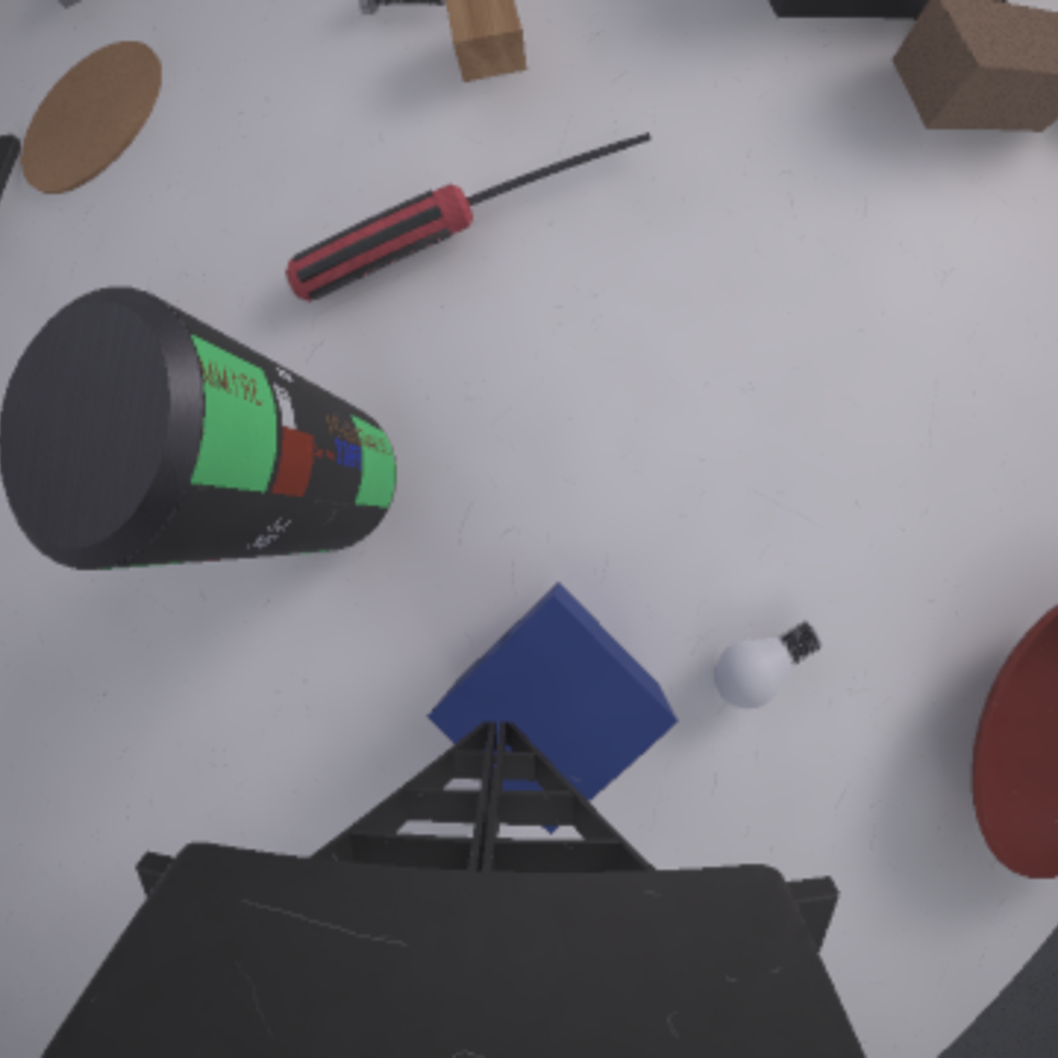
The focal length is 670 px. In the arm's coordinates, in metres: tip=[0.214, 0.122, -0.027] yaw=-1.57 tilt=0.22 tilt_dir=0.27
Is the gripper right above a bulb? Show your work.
Bulb: at (762, 665)
Spot straight below the gripper: (502, 723)
Error right in the image ≈ 0.079 m
Error up in the image ≈ 0.012 m
Image right, in the arm's axes = (cos(yaw), sin(yaw)) = (cos(-1.57), sin(-1.57)) = (0.001, -1.000)
Image up, in the arm's axes = (-sin(yaw), cos(yaw)) = (1.000, 0.001)
Move = error right × image right + error up × image up = 0.079 × (0.001, -1.000) + 0.012 × (1.000, 0.001) = (0.012, -0.079) m
Target = tip + move = (0.214, 0.122) + (0.012, -0.079) = (0.226, 0.043) m
Distance to move = √(0.012² + (-0.079)²) = 0.080 m
Lined up (within 0.02 m)? 0.080 ≥ 0.02, so no
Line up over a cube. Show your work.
Cube: at (562, 695)
Spot straight below the gripper: (502, 723)
Error right in the image ≈ 0.017 m
Error up in the image ≈ 0.009 m
Image right, in the arm's axes = (cos(yaw), sin(yaw)) = (cos(-1.57), sin(-1.57)) = (0.001, -1.000)
Image up, in the arm's axes = (-sin(yaw), cos(yaw)) = (1.000, 0.001)
Move = error right × image right + error up × image up = 0.017 × (0.001, -1.000) + 0.009 × (1.000, 0.001) = (0.009, -0.017) m
Target = tip + move = (0.214, 0.122) + (0.009, -0.017) = (0.223, 0.105) m
Distance to move = √(0.009² + (-0.017)²) = 0.019 m
Lined up to begin with (within 0.02 m)? 0.019 < 0.02, so yes
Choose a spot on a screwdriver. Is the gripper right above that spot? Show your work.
Screwdriver: at (407, 230)
Spot straight below the gripper: (502, 723)
Error right in the image ≈ -0.040 m
Error up in the image ≈ 0.156 m
Image right, in the arm's axes = (cos(yaw), sin(yaw)) = (cos(-1.57), sin(-1.57)) = (0.001, -1.000)
Image up, in the arm's axes = (-sin(yaw), cos(yaw)) = (1.000, 0.001)
Move = error right × image right + error up × image up = -0.040 × (0.001, -1.000) + 0.156 × (1.000, 0.001) = (0.156, 0.040) m
Target = tip + move = (0.214, 0.122) + (0.156, 0.040) = (0.370, 0.162) m
Distance to move = √(0.156² + 0.040²) = 0.161 m
Lined up (within 0.02 m)? 0.161 ≥ 0.02, so no
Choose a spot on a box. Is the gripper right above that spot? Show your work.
Box: at (991, 66)
Spot straight below the gripper: (502, 723)
Error right in the image ≈ 0.175 m
Error up in the image ≈ 0.231 m
Image right, in the arm's axes = (cos(yaw), sin(yaw)) = (cos(-1.57), sin(-1.57)) = (0.001, -1.000)
Image up, in the arm's axes = (-sin(yaw), cos(yaw)) = (1.000, 0.001)
Move = error right × image right + error up × image up = 0.175 × (0.001, -1.000) + 0.231 × (1.000, 0.001) = (0.231, -0.175) m
Target = tip + move = (0.214, 0.122) + (0.231, -0.175) = (0.445, -0.053) m
Distance to move = √(0.231² + (-0.175)²) = 0.290 m
Lined up (within 0.02 m)? 0.290 ≥ 0.02, so no
